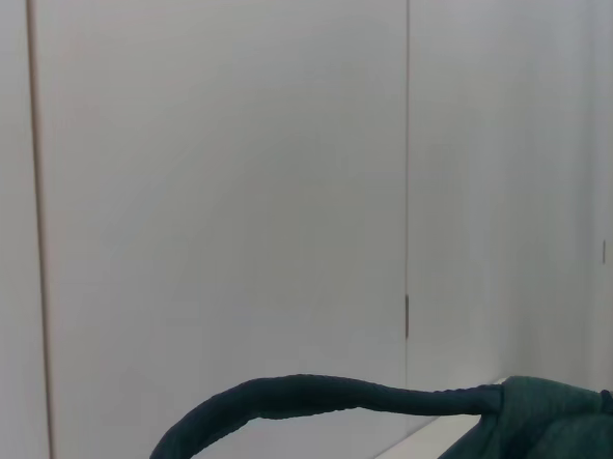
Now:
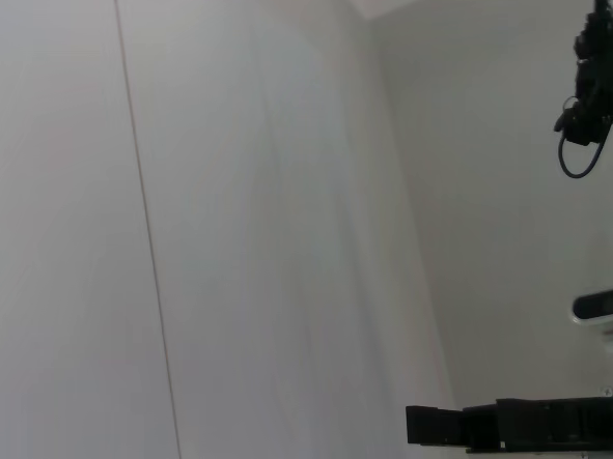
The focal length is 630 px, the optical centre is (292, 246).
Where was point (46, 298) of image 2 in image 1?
[305, 56]
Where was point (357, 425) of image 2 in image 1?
[557, 249]
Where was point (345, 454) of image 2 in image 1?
[542, 277]
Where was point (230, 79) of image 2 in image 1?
out of view
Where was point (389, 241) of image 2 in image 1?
out of view
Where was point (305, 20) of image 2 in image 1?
out of view
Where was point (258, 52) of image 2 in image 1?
out of view
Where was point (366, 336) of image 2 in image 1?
[584, 153]
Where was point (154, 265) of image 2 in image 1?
[407, 33]
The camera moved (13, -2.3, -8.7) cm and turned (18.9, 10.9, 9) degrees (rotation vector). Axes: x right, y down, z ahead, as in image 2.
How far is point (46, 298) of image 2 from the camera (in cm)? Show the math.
In image 1: (305, 56)
Lens distortion: small
Without the rotation = (305, 56) rotated by (-18.9, -10.9, -9) degrees = (172, 277)
Disparity in x = 172 - 46 = 126 px
Pixels from centre = 172 - 292 = -120 px
Depth = (focal length · move right - pixels from centre · move ahead) / disparity = (630 · 13 - (-120) · (-8.7)) / 126 = (8190 - 1044) / 126 = 7146 / 126 = 56.7 cm
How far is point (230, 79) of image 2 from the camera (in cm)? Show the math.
In image 1: out of view, so can't triangulate
Estimated depth ≈ 98.4 cm
